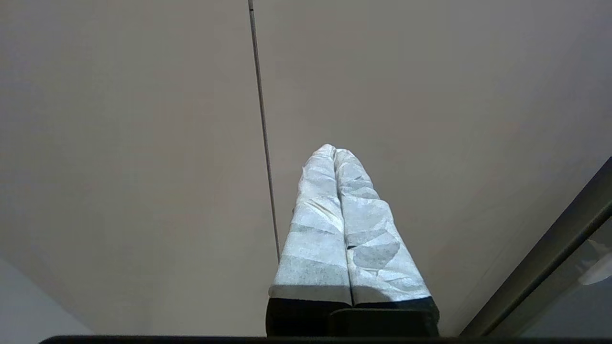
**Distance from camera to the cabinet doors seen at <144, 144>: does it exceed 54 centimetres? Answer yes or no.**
no

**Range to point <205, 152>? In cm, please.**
roughly 45.1 centimetres

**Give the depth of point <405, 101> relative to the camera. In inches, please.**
roughly 17.5 inches

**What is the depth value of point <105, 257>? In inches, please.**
roughly 21.8 inches

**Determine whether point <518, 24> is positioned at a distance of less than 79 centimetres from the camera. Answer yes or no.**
yes

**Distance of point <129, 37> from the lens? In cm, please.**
roughly 34.4 centimetres

